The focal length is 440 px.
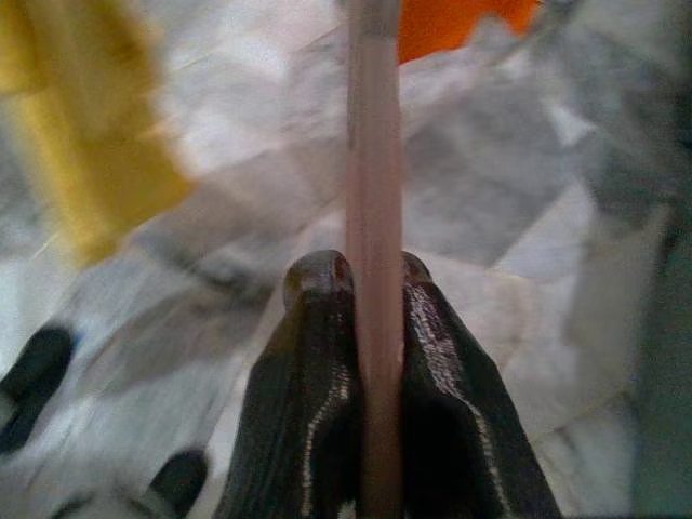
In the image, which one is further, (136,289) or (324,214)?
(324,214)

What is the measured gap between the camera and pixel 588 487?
0.826 metres

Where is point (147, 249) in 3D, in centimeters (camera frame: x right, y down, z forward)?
(-34.1, -1.1, 75.8)

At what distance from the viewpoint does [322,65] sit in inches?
37.26

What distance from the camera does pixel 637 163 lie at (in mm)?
999

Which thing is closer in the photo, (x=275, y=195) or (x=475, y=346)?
(x=475, y=346)

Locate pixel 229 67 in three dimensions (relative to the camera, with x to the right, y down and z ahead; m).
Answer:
(-0.240, -0.389, 0.907)

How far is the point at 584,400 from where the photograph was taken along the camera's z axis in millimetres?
851

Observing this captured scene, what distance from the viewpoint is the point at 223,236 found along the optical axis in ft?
2.586

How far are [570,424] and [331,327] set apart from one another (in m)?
0.939

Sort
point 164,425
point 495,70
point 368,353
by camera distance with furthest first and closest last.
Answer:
point 495,70
point 164,425
point 368,353

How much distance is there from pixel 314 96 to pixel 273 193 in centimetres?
23.8

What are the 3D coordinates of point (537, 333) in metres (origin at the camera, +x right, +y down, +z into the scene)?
(0.376, 0.152, 0.859)

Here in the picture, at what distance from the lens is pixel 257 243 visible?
0.796 meters

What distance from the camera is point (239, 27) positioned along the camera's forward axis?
944 millimetres

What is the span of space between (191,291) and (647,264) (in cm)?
91.9

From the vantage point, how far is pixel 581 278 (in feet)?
2.944

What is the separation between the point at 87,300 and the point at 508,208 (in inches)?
31.71

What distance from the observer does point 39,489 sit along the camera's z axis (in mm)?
638

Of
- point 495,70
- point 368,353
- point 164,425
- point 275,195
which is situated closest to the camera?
point 368,353

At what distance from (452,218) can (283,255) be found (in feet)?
1.139

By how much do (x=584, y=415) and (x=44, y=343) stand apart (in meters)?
0.954

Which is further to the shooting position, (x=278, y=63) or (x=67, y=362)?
(x=278, y=63)
